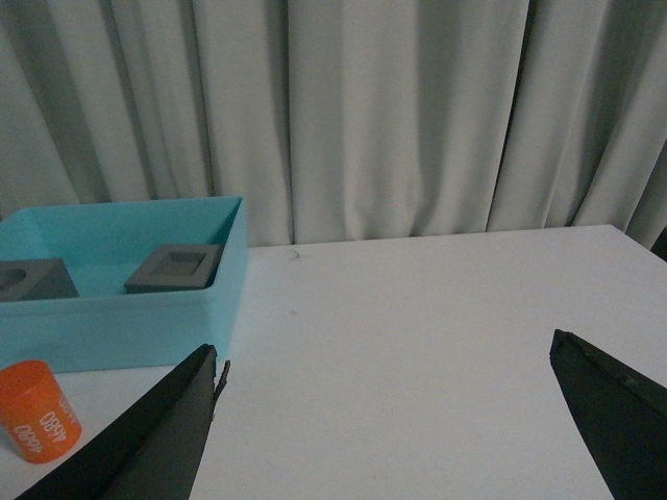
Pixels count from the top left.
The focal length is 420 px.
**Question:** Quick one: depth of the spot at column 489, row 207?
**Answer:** 67.6 cm

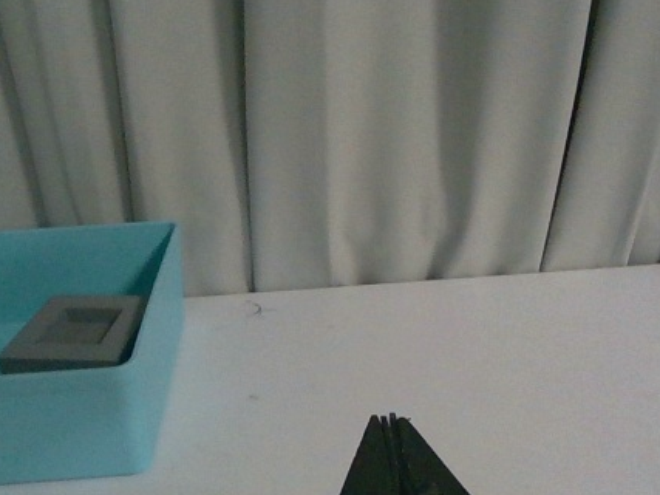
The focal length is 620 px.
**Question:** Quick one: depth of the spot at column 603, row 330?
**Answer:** 60.5 cm

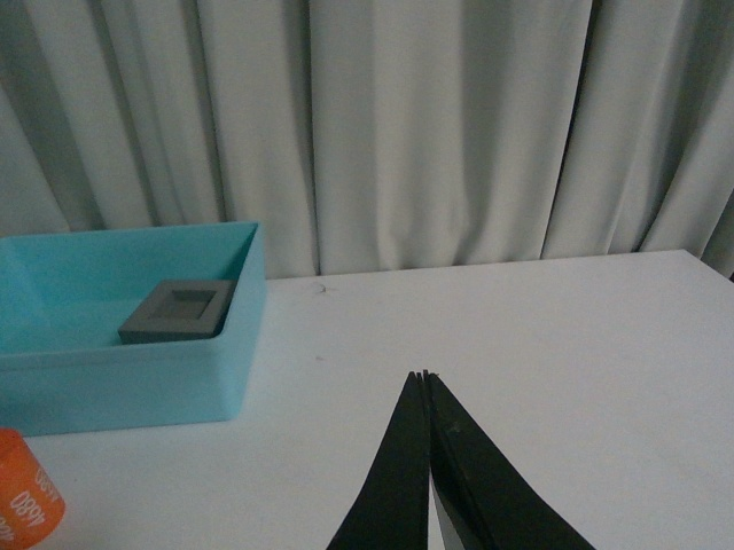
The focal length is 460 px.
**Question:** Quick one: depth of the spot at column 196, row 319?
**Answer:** 43.3 cm

